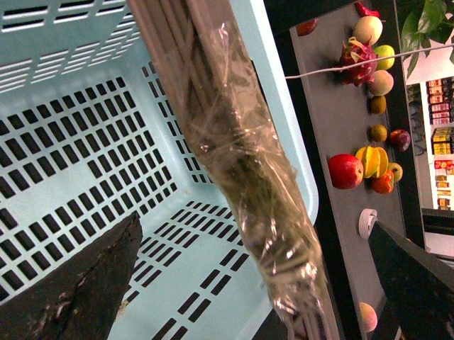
the basket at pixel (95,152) depth along approach from the jaw tips: 228 mm
the basket L/R of the gripper: left
